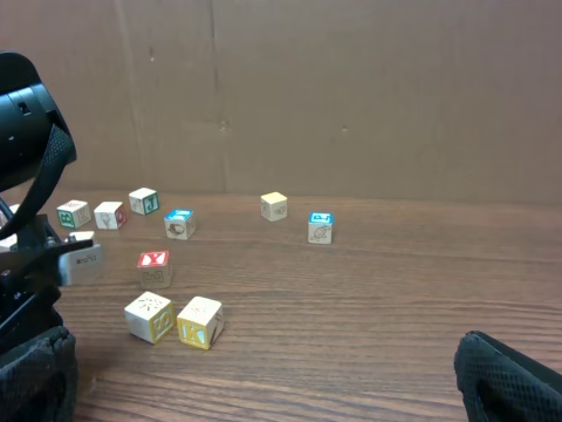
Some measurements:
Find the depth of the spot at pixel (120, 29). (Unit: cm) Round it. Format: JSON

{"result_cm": 56}

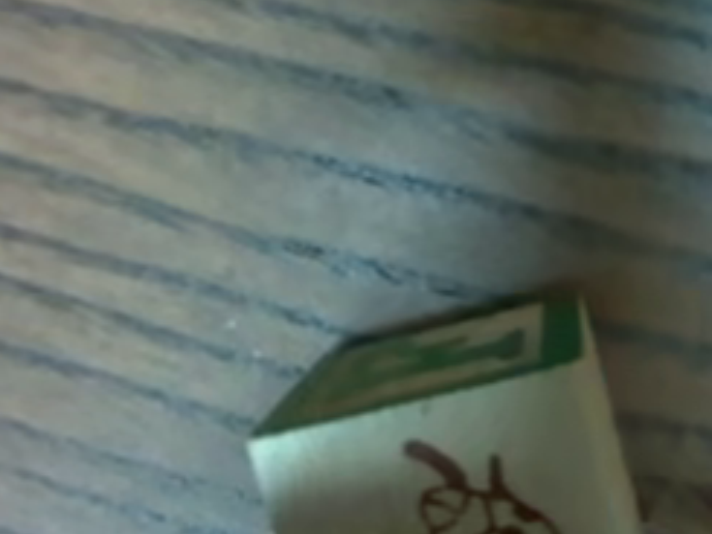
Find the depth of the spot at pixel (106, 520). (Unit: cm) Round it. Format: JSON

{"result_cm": 12}

